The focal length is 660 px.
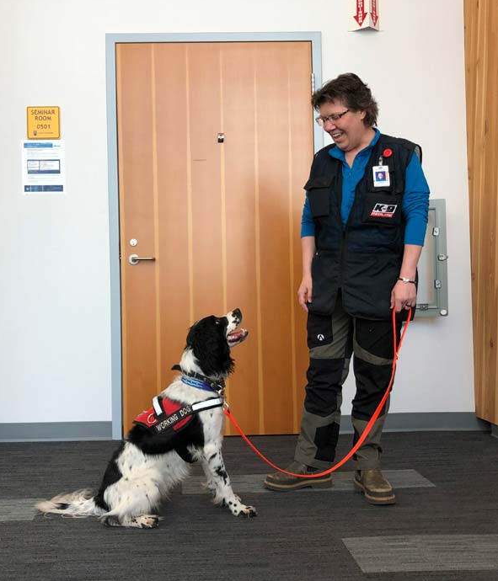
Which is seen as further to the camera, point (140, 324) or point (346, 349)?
point (140, 324)

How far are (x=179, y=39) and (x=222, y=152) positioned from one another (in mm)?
706

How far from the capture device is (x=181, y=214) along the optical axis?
3923 millimetres

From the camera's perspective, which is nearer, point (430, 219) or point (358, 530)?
point (358, 530)

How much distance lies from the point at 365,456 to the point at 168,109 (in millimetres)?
2336

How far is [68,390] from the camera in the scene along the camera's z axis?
392 cm

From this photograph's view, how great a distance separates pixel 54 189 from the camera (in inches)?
154

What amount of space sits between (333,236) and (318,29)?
5.95 feet

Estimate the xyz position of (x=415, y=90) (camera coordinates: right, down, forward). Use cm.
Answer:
(100, -120, 395)

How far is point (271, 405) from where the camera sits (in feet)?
12.9

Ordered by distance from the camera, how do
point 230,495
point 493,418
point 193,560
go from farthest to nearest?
point 493,418
point 230,495
point 193,560

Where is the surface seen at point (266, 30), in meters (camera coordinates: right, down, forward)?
(0.10, -1.54, 3.91)

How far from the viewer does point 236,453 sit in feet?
11.5

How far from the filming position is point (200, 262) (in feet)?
12.9

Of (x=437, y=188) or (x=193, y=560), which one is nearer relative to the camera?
(x=193, y=560)

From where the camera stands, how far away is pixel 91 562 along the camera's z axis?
2.02 m

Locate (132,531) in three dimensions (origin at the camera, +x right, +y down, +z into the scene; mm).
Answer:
(-404, 838, 2295)

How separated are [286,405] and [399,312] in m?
1.49

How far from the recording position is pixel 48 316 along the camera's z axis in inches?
155

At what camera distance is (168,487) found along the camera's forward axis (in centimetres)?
247

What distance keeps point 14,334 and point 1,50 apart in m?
1.67

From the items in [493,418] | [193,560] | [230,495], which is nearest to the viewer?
[193,560]

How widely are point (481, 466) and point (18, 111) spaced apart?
3189mm
